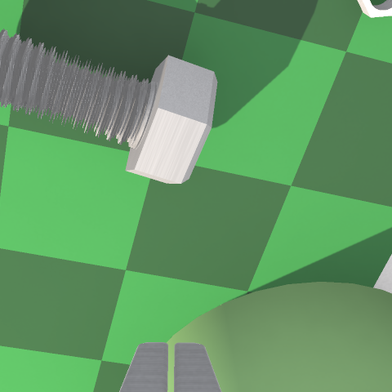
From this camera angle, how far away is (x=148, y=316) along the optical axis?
6.63 inches

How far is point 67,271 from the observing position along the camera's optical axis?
158 mm

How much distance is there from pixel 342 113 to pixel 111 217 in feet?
0.215

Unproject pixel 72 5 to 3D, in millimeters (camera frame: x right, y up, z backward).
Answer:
(-27, 42, -121)

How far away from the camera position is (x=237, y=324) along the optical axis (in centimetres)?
15.9

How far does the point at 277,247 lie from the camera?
0.522ft

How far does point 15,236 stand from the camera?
0.150 metres

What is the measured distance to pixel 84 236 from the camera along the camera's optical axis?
15.2cm

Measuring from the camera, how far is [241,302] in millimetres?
165

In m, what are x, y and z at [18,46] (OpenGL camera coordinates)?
(-0.036, 0.030, -0.112)

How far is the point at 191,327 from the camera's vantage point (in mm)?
169

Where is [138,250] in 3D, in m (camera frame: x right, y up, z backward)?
(-0.016, -0.015, -0.156)

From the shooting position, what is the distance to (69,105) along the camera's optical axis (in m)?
0.115

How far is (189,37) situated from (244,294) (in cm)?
7.8
